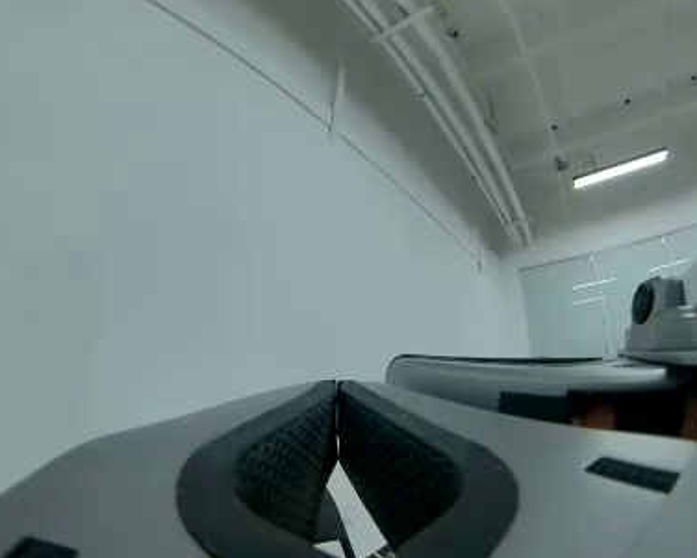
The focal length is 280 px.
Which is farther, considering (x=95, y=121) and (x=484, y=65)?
(x=484, y=65)

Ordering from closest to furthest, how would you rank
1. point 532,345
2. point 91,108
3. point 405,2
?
point 91,108 → point 405,2 → point 532,345

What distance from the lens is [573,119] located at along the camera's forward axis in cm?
243.6

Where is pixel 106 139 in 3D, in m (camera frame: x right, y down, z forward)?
(-0.611, -0.338, 0.510)

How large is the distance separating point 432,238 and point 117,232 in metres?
1.882

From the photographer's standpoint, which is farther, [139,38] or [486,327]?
[486,327]

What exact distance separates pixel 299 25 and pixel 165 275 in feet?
4.987

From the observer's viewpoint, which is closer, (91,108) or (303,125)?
(91,108)

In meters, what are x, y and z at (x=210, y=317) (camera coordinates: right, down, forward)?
(-0.371, 0.111, 0.708)

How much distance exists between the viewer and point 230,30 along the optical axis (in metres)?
0.823

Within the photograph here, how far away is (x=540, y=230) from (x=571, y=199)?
0.681 m

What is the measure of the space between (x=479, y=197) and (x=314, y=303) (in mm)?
3210

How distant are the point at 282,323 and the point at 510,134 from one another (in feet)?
11.501

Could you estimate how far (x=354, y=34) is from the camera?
5.407 ft

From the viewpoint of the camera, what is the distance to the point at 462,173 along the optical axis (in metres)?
2.993

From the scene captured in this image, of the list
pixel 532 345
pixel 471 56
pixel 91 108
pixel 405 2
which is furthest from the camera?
pixel 532 345

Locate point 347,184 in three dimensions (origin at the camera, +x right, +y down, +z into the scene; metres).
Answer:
(-0.002, -0.452, 1.283)

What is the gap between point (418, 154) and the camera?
6.814 feet

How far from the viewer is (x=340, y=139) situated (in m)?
1.294

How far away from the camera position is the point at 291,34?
1.115m

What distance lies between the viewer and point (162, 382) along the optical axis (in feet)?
1.914

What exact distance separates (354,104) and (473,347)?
2.130m

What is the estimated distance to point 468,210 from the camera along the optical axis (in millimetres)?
2972
